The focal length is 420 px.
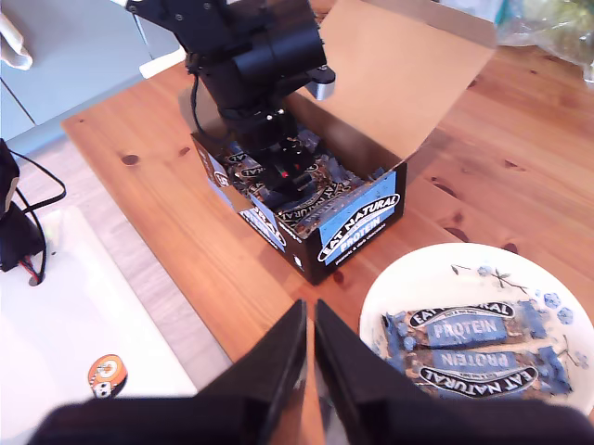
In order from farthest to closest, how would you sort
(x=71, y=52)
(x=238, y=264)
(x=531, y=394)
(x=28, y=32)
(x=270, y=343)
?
(x=71, y=52)
(x=28, y=32)
(x=238, y=264)
(x=531, y=394)
(x=270, y=343)

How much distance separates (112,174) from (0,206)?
0.687ft

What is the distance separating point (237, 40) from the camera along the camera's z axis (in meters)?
0.34

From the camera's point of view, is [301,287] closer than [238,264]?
Yes

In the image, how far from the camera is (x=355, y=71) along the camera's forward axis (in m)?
0.51

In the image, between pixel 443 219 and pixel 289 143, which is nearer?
pixel 289 143

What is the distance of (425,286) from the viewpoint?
42.5cm

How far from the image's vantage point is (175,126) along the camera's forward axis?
692mm

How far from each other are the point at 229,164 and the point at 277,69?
8.06 inches

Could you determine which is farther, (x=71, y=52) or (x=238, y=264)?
(x=71, y=52)

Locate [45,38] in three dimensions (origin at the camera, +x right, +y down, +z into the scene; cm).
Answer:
(-101.7, -73.4, 165.4)

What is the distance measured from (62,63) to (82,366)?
1741 millimetres

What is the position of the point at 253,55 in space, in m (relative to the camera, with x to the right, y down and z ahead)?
(-0.041, -0.141, 0.349)

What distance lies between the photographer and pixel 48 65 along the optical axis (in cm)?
171.7

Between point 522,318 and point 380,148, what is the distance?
0.717 feet

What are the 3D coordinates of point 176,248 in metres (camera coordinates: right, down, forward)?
(-0.157, 0.030, 0.522)

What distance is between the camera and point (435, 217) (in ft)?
1.63

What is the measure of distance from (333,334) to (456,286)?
353mm

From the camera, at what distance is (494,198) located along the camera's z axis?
502 millimetres

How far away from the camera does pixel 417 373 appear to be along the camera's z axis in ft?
1.17

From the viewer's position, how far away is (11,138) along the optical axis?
181.6 cm

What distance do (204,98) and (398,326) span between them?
1.173 ft

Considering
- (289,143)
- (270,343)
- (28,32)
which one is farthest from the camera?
(28,32)
